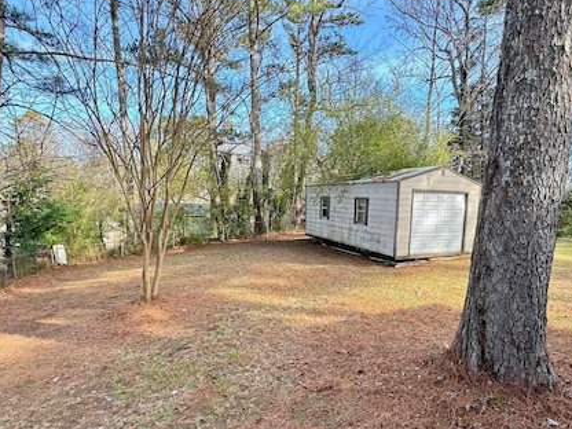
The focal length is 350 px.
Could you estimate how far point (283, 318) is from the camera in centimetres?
429

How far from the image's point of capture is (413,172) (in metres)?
7.73

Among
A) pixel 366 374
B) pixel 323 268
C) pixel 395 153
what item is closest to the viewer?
pixel 366 374

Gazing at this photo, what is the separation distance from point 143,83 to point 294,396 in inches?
146

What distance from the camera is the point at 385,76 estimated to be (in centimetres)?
1188

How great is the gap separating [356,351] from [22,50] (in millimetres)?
5238

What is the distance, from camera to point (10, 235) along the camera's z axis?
7.80 m

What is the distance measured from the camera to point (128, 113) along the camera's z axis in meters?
4.55

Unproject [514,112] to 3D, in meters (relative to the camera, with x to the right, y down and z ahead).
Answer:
(1.34, -0.58, 2.02)

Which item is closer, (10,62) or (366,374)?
(366,374)

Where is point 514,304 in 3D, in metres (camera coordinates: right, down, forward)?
(1.41, 0.56, 2.02)

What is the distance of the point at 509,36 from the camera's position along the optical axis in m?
2.09

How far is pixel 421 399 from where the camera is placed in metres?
2.18

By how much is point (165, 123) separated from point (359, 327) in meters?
3.51

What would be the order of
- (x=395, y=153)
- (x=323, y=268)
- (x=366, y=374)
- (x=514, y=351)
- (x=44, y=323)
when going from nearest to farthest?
(x=514, y=351), (x=366, y=374), (x=44, y=323), (x=323, y=268), (x=395, y=153)

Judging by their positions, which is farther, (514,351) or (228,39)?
(228,39)

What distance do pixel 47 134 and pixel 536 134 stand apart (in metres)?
9.91

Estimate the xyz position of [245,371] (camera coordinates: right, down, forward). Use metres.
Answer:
(-0.34, 1.38, 2.94)

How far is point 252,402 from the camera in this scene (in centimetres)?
247

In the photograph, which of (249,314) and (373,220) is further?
(373,220)

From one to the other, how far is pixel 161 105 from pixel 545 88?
3.81 meters

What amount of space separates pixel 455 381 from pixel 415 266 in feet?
17.9

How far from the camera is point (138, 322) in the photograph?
4.25 meters
